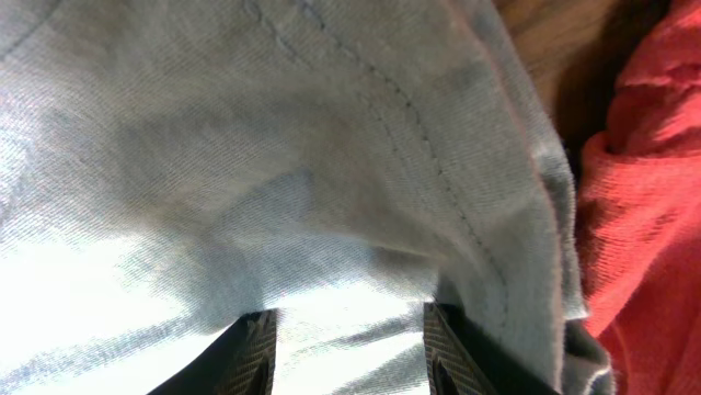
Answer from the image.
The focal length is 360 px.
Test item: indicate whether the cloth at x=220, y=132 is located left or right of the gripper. left
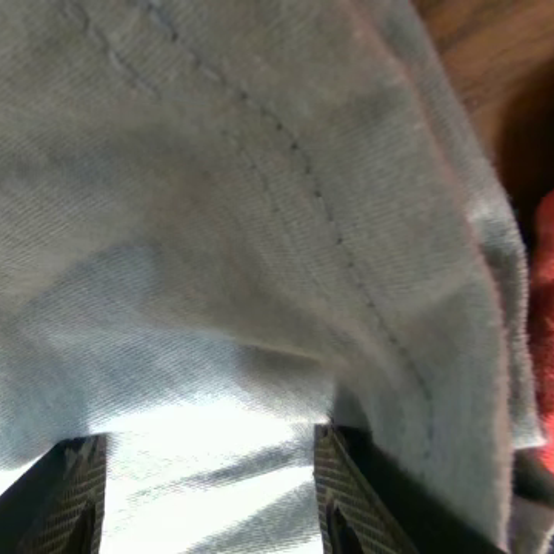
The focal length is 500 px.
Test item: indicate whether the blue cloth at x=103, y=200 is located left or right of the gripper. left
